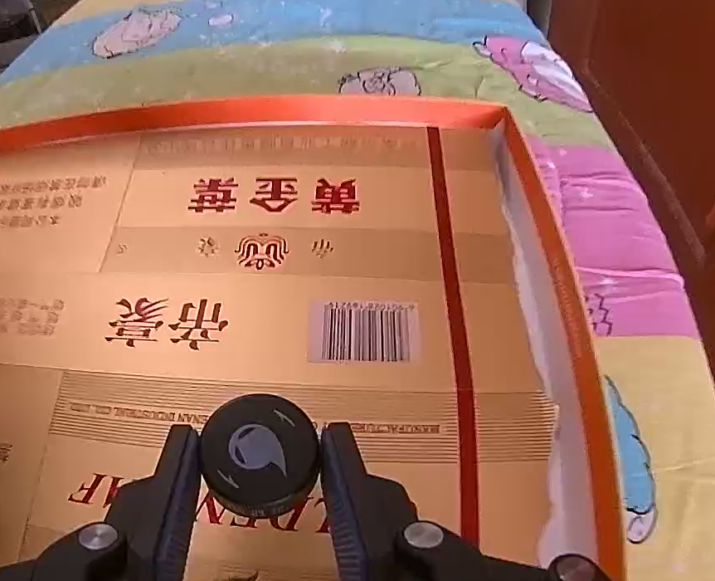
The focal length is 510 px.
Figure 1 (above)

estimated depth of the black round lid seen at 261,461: 112 millimetres
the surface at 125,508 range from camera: 78 millimetres
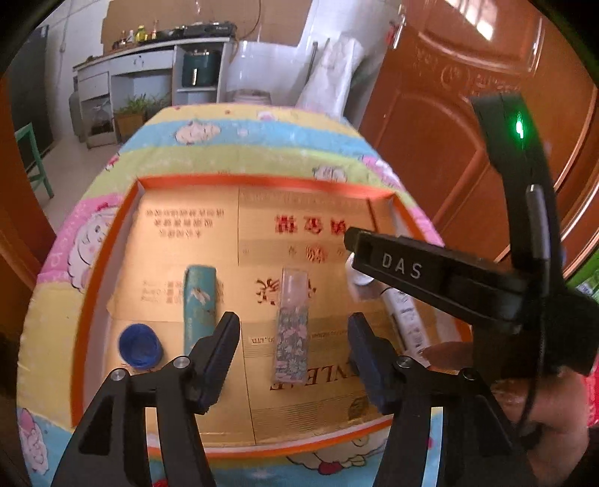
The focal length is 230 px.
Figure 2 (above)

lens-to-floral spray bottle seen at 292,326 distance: 141 millimetres
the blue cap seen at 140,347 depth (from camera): 115 millimetres
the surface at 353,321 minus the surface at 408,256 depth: 23 millimetres
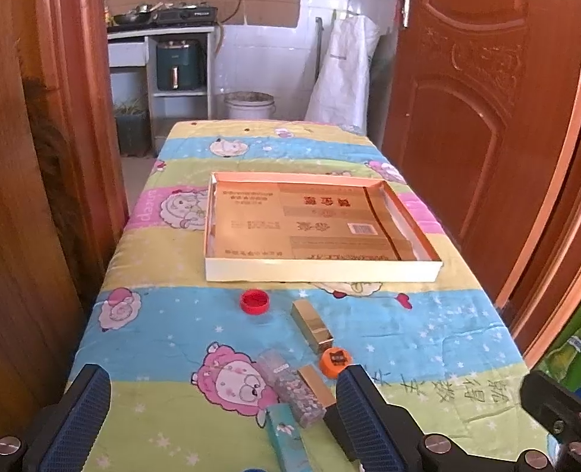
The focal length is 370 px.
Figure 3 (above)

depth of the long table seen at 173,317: 361 millimetres
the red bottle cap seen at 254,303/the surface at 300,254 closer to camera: the red bottle cap seen at 254,303
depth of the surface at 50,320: 299 millimetres
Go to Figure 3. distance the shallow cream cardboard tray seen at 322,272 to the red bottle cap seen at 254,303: 89 millimetres
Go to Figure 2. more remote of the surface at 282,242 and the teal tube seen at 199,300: the surface at 282,242
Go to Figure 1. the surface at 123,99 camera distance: 301 millimetres
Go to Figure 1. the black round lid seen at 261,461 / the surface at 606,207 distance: 215 millimetres
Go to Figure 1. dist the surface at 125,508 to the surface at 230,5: 445 millimetres
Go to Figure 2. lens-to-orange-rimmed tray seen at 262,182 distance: 226 millimetres
